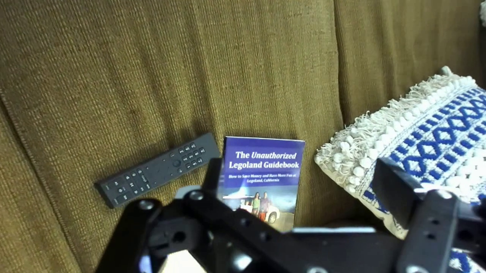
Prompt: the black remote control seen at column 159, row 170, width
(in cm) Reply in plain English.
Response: Side to side, the width of the black remote control seen at column 159, row 170 is about 4.2 cm.

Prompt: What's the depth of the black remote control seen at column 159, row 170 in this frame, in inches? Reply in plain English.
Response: The black remote control seen at column 159, row 170 is at a depth of 16.2 in.

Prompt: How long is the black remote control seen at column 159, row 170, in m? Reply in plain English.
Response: The real-world length of the black remote control seen at column 159, row 170 comes to approximately 0.178 m.

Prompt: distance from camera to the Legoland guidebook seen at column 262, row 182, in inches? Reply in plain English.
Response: The Legoland guidebook seen at column 262, row 182 sits 19.6 in from the camera.

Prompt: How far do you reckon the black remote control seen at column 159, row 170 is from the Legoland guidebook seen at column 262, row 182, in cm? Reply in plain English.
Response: Going straight from the black remote control seen at column 159, row 170 to the Legoland guidebook seen at column 262, row 182 covers 18.2 cm.

